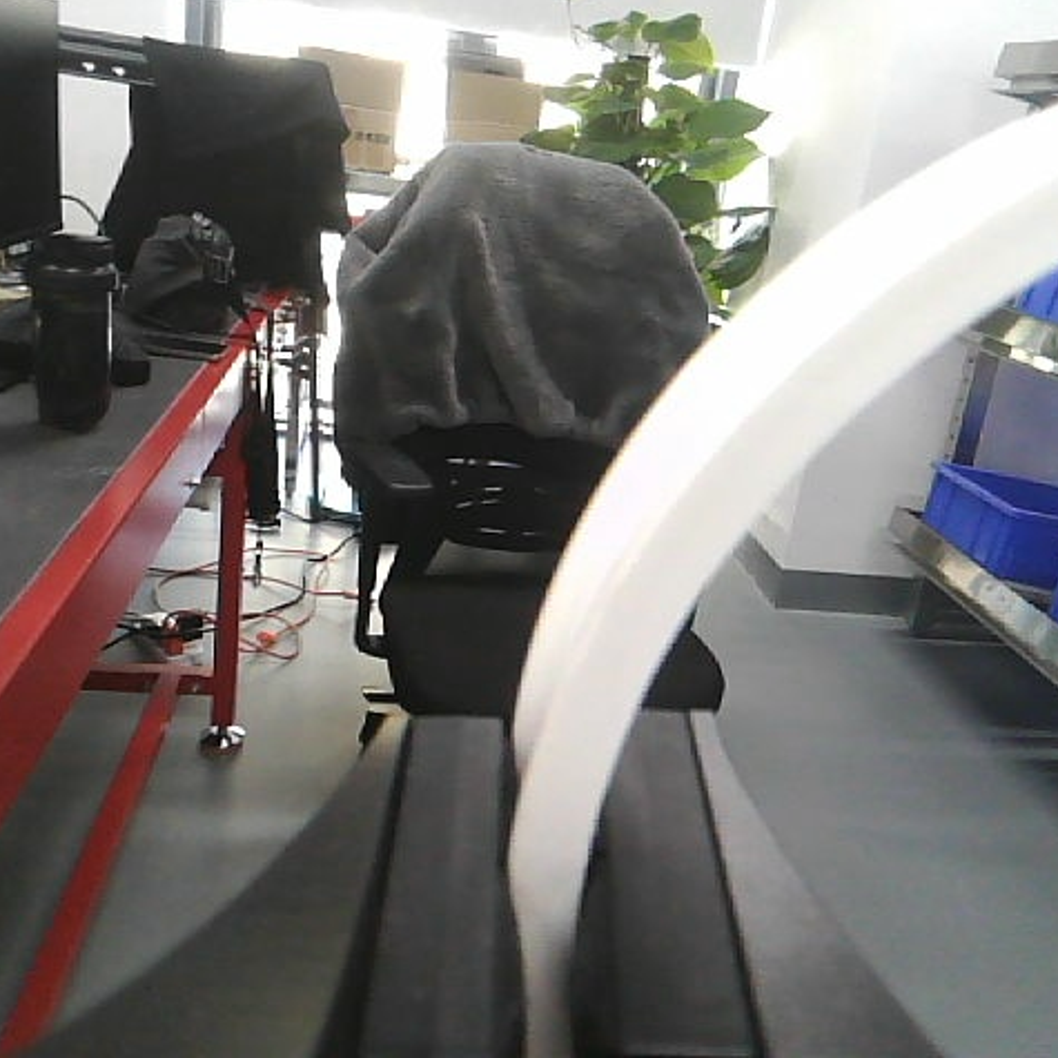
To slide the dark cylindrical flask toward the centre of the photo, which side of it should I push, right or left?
Left

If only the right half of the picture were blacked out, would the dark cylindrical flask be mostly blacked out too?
No

